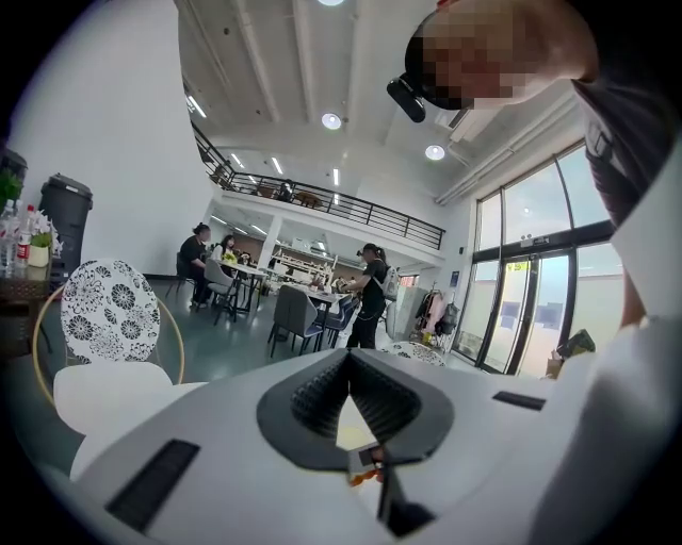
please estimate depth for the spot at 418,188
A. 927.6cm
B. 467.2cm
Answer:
B
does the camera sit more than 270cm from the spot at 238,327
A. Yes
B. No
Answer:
B
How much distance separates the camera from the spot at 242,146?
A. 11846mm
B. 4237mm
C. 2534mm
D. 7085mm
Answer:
B
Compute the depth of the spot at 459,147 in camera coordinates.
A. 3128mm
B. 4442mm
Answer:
A
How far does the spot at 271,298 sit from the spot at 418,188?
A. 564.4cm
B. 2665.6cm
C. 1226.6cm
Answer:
A
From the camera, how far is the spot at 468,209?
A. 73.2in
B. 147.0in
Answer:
B
